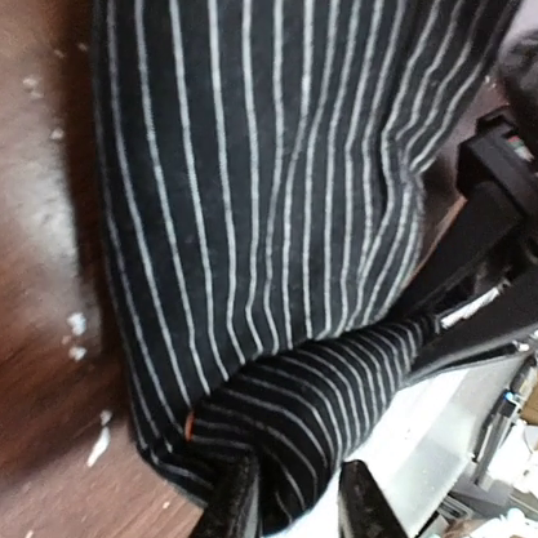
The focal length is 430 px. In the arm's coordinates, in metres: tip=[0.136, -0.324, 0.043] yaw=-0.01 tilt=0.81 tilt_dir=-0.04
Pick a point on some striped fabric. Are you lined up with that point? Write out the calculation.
Striped fabric: pixel (284, 75)
Going straight down, the gripper lands at: (205, 397)
Offset right in the picture: about 0.017 m
Offset up in the picture: about 0.084 m
Picture right, in the arm's axes = (cos(yaw), sin(yaw)) = (cos(-0.01), sin(-0.01)) = (1.000, -0.010)
Picture up, in the arm's axes = (-sin(yaw), cos(yaw)) = (0.010, 1.000)
Move = offset right * picture right + offset up * picture up = 0.017 * (1.000, -0.010) + 0.084 * (0.010, 1.000) = (0.018, 0.084) m
Goal = tip + move = (0.136, -0.324) + (0.018, 0.084) = (0.154, -0.240) m
Distance to move = sqrt(0.018^2 + 0.084^2) = 0.086 m
Lined up (within 0.02 m)? 0.086 >= 0.02, so no
